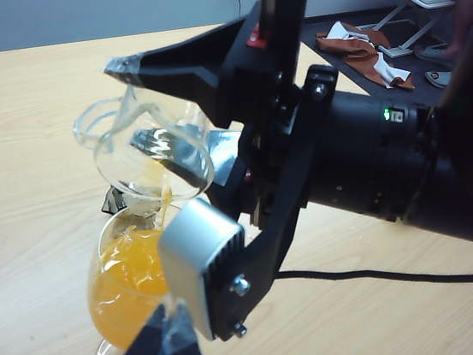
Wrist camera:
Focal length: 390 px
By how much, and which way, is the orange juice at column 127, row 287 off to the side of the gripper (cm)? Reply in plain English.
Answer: Seen from the wrist camera, the orange juice at column 127, row 287 is offset from the fingertips by 3.9 cm left.
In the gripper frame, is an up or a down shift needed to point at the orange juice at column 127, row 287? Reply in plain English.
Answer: To aim directly at the orange juice at column 127, row 287, the end effector must shift, in its own frame, down.
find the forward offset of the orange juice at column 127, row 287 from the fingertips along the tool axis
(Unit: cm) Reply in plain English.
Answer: Along the tool axis, the orange juice at column 127, row 287 sits beyond the tool tip by 10.5 cm.
